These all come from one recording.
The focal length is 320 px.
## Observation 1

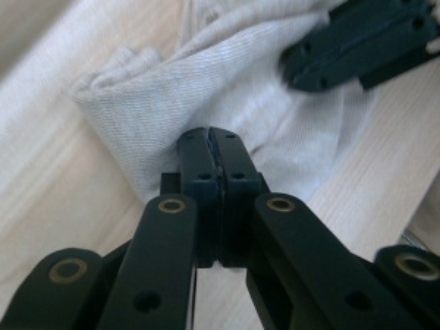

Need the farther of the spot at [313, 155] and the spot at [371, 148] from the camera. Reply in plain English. The spot at [371, 148] lies farther out.
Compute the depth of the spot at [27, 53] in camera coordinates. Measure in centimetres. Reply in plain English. About 10 cm.
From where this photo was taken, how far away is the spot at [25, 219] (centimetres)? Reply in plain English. 10 cm, roughly.
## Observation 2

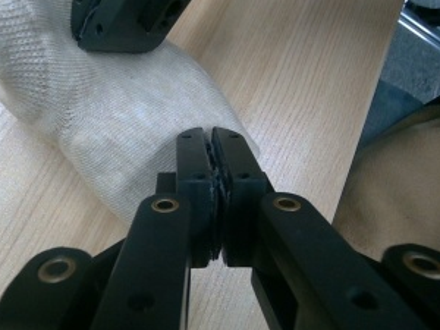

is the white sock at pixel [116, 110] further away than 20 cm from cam No.
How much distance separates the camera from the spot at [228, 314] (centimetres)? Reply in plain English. That's 12 cm.
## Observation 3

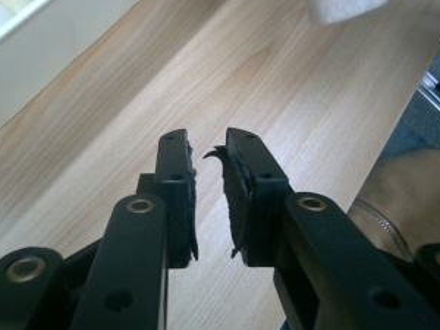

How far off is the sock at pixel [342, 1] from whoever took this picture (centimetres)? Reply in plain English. It's about 18 cm away.
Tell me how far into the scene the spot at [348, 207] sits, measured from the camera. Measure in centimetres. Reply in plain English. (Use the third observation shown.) Around 24 cm.
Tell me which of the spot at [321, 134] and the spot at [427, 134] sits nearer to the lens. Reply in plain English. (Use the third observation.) The spot at [321, 134] is nearer the lens.
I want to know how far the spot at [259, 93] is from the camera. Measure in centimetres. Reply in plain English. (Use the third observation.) The depth is 24 cm.
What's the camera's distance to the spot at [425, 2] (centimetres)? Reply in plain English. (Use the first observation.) Roughly 8 cm from the viewpoint.
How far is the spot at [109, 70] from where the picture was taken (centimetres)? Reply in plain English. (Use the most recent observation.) Around 20 cm.
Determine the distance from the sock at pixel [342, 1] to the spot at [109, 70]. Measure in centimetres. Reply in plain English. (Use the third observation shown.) I'd say 14 cm.
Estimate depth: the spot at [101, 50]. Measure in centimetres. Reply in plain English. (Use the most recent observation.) 20 cm.
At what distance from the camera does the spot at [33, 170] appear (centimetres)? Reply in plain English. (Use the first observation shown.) 10 cm from the camera.
